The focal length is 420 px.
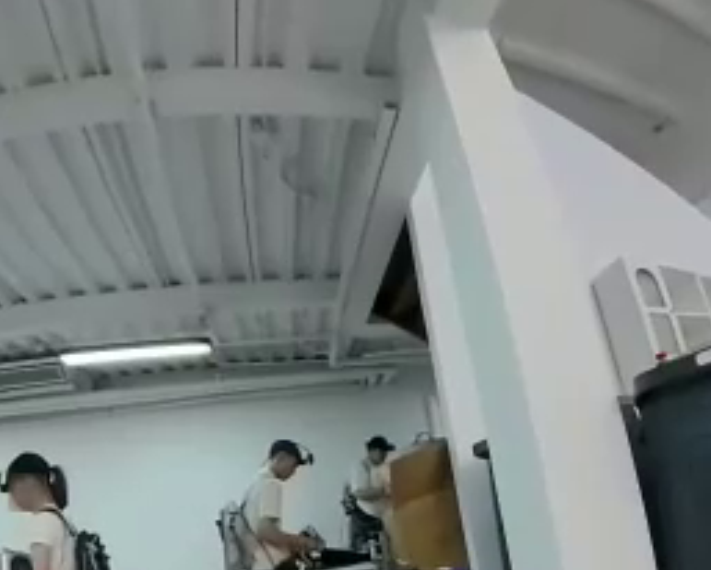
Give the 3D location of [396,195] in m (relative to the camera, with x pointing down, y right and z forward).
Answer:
(-0.484, 0.212, 2.309)

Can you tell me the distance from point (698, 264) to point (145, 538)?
17.647 ft

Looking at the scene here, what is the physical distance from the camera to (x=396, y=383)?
14.435 feet

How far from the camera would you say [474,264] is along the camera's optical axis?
99.0 cm

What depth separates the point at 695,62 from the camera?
4.379 meters

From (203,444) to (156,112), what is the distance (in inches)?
128.83

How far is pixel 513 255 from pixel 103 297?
10.736 feet

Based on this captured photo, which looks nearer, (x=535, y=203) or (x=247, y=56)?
(x=535, y=203)

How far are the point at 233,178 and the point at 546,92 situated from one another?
14.876 feet

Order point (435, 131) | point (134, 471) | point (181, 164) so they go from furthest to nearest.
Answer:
point (134, 471) > point (181, 164) > point (435, 131)

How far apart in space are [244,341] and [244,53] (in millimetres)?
2794

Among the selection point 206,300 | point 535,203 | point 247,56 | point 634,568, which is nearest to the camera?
point 634,568

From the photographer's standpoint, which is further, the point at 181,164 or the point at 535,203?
the point at 181,164

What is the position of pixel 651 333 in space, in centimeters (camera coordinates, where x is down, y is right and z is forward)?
(17.1, 147.7, 177.8)

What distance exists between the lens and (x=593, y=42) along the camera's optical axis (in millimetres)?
4536

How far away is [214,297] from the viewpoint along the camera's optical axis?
10.765ft

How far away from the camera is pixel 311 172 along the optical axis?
250.7cm

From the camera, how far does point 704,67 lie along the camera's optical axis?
4.403 m

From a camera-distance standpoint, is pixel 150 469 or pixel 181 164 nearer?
pixel 181 164

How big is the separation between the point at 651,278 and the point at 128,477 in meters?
4.757

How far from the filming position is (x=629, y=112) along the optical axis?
5.219 meters

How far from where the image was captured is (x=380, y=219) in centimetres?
249.6

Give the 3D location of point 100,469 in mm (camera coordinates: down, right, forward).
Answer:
(1672, -2675, 3827)
